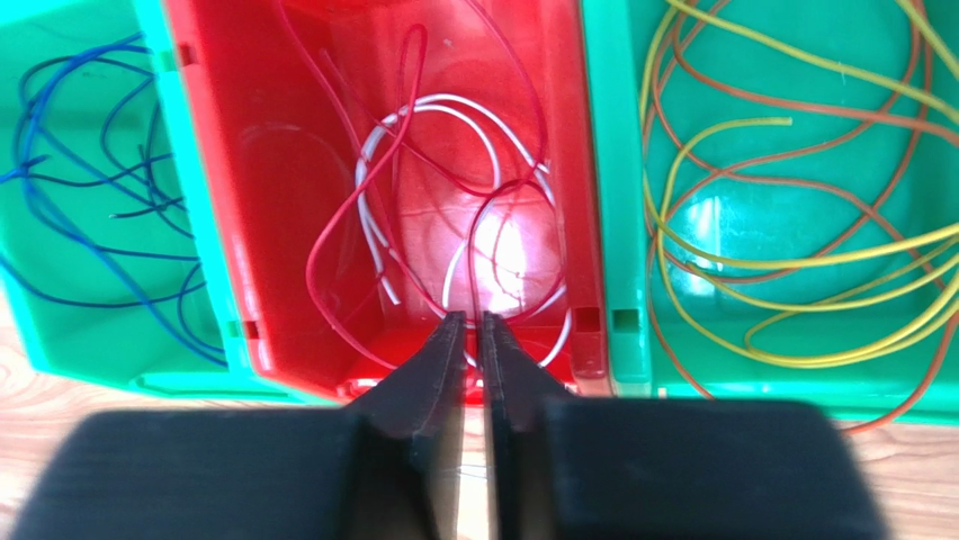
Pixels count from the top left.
Q: In a straight line, how far is the green plastic bin located at (x=741, y=219) from the fingertips, in m?
A: 0.111 m
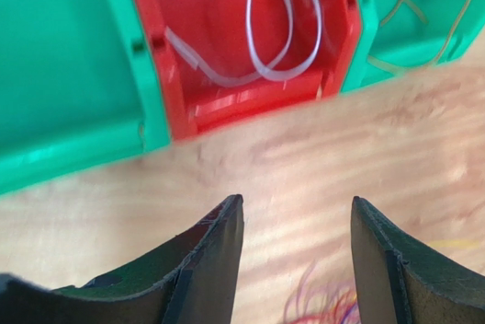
Q: In a straight line, how far is the green plastic bin located at (x=33, y=100) from the fingertips, in m?
A: 0.192 m
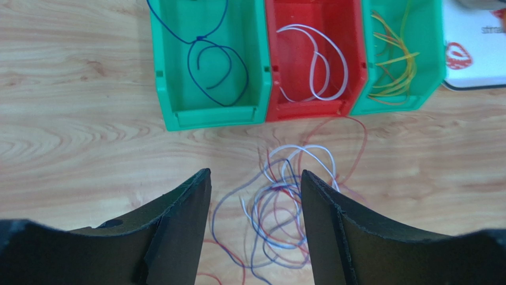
Q: In a straight line, how far is the red bin located at (x=332, y=16) from the fingertips, in m?
A: 0.294 m
